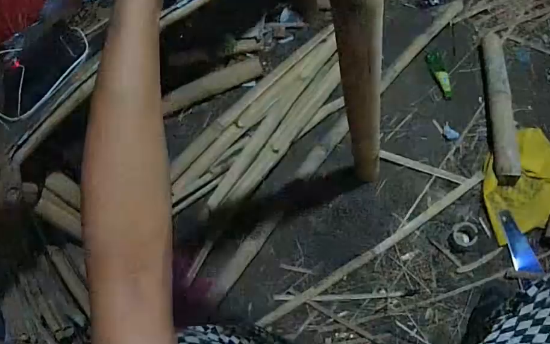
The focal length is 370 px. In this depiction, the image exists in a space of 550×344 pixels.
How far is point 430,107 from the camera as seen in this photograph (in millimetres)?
1171

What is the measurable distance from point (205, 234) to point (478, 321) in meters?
0.865

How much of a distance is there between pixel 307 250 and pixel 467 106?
29.28 inches

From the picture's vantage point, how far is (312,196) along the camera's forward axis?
113.7cm

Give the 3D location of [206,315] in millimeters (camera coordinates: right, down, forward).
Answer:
(-232, 448, 1104)

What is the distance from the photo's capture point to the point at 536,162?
100.4 cm

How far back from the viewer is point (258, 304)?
3.557ft

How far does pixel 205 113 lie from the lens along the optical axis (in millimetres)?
1438

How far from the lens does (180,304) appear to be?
1.136 meters

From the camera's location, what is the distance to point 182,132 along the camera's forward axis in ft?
4.702

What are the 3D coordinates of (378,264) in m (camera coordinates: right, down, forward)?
(0.295, 0.272, 1.031)

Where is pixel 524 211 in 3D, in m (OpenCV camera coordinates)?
(0.763, 0.128, 0.955)

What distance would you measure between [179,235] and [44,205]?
18.79 inches

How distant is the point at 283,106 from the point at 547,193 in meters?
0.957

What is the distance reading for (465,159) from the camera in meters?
1.079

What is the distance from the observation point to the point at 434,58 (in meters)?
1.236
